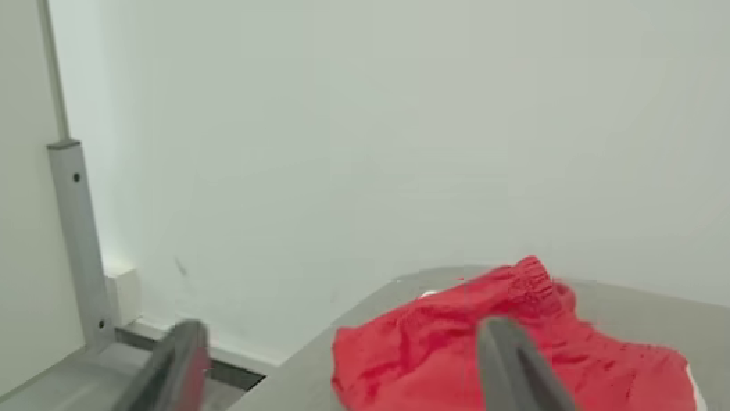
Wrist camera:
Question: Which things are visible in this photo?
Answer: The photo shows a red garment with a gathered band, a grey surface, a pale wall, a metal post beside a pale panel, and two blurred gripper fingers.

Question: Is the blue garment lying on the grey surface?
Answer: The garment lying on the grey surface is red, not blue.

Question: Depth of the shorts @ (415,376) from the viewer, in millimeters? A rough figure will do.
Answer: Approximately 337 mm.

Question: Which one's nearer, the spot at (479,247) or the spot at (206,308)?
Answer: The spot at (479,247) is closer to the camera.

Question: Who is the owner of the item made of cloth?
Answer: The photo does not show who owns the cloth item.

